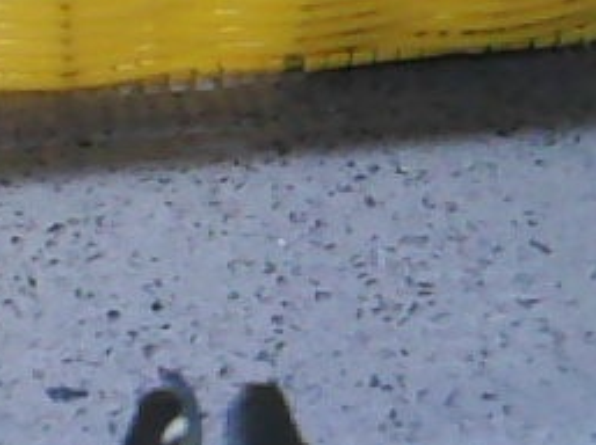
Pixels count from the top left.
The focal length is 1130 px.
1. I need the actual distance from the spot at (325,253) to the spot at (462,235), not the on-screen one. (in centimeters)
2.6 cm
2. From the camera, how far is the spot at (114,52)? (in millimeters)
219 mm, roughly.
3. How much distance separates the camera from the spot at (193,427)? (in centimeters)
10.6 cm, roughly.
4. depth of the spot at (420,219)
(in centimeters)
About 21.2 cm.
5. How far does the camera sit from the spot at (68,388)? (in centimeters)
17.7 cm.
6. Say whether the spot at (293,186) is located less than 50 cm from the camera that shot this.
Yes.
